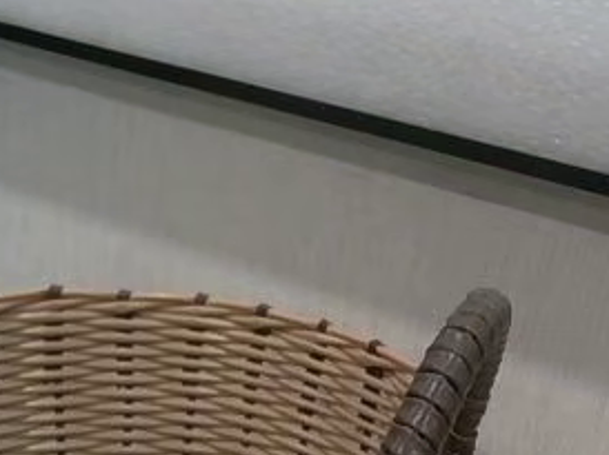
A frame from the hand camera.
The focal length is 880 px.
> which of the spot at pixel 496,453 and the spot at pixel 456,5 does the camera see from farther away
the spot at pixel 496,453
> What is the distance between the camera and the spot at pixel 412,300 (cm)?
55.4 cm
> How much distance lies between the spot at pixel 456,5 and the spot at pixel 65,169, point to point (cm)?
34.2 cm
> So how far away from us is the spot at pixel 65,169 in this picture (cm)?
69.0 cm
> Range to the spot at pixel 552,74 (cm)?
44.9 cm
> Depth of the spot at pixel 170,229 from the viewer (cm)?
64.9 cm
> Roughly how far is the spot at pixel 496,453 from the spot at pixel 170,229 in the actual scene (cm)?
27.7 cm
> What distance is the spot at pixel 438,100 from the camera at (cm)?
48.7 cm
